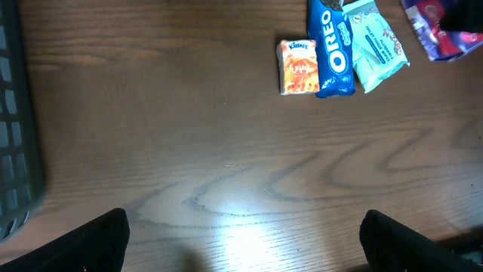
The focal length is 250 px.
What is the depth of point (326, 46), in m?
0.344
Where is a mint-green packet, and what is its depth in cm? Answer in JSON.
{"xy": [379, 59], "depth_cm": 34.8}
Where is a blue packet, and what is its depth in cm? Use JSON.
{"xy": [329, 25], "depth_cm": 34.1}
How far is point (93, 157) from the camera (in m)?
0.338
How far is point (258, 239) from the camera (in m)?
0.374
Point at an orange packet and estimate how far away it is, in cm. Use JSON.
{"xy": [296, 51], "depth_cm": 33.6}
